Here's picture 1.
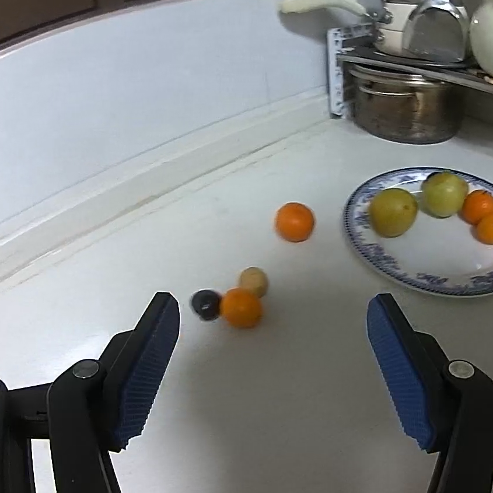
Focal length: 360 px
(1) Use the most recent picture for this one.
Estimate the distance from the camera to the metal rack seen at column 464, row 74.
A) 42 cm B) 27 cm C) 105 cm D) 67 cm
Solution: A
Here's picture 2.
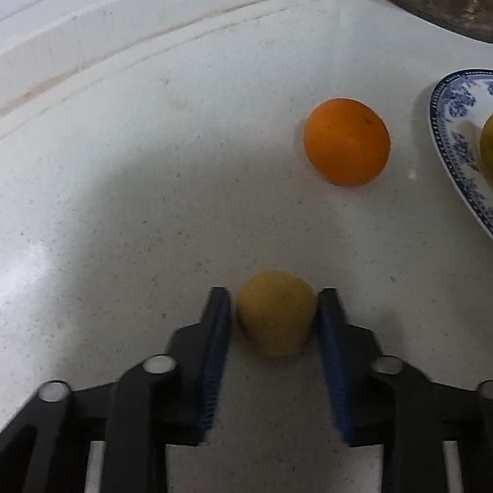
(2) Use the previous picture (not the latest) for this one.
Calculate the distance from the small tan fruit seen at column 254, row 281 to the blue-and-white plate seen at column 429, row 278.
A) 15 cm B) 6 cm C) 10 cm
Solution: A
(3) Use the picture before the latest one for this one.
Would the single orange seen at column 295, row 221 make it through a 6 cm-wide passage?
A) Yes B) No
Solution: A
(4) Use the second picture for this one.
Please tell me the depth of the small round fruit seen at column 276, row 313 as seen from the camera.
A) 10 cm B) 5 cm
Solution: A
